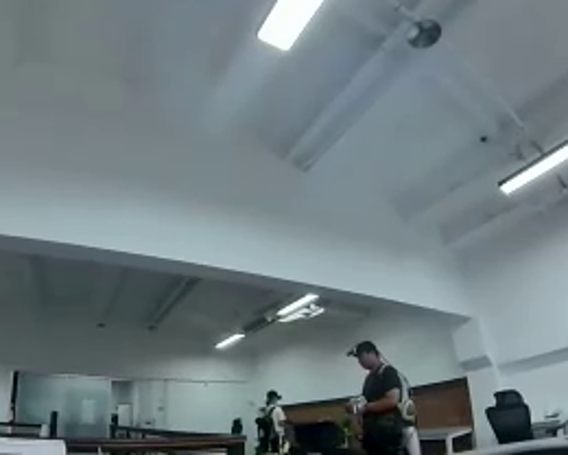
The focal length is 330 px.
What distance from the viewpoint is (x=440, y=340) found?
4593 millimetres

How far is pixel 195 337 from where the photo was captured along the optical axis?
5568mm

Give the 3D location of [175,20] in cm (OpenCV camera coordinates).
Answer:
(-71.3, -158.2, 230.2)

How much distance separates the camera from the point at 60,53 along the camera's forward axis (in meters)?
2.260

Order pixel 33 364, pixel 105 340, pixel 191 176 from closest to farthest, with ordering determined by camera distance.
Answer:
pixel 191 176 < pixel 33 364 < pixel 105 340

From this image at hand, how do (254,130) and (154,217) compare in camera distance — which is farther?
(254,130)

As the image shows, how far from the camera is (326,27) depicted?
247.6cm

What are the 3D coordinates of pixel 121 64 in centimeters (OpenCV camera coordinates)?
(-124.7, -141.1, 248.2)

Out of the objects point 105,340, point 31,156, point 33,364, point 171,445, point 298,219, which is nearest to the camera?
point 171,445

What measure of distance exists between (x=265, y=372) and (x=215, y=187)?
4130mm

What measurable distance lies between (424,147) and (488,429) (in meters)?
3.429

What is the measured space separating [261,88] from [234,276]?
1624mm

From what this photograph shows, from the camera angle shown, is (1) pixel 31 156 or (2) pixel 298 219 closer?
(1) pixel 31 156

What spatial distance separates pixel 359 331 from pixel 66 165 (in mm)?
5071

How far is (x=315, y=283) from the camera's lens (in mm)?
2736

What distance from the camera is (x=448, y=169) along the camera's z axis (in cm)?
376.2

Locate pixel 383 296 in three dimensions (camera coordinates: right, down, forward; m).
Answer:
(0.965, 0.628, 3.177)

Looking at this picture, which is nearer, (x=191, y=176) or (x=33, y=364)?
(x=191, y=176)

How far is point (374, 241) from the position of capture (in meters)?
3.544

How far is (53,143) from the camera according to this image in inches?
80.92

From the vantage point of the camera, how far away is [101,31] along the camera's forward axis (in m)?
2.234

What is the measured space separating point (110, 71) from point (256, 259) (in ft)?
6.536

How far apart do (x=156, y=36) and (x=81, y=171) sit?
1209 millimetres
